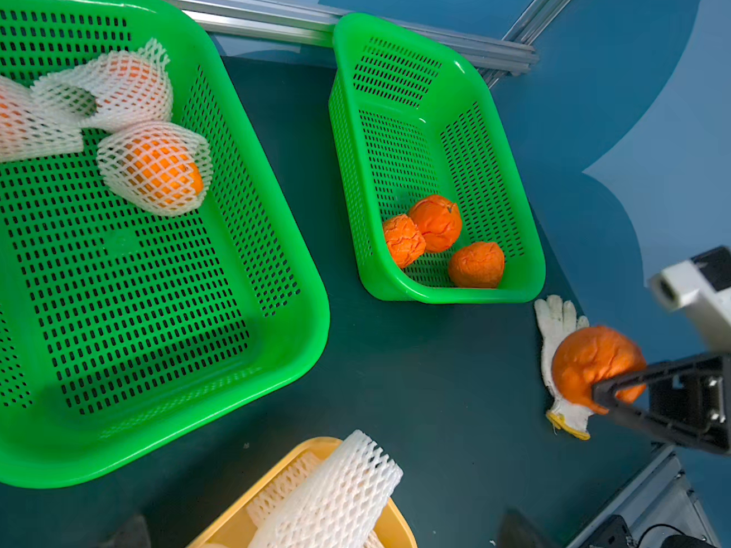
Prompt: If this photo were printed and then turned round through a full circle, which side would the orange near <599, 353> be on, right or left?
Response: right

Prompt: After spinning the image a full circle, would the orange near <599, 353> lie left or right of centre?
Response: right

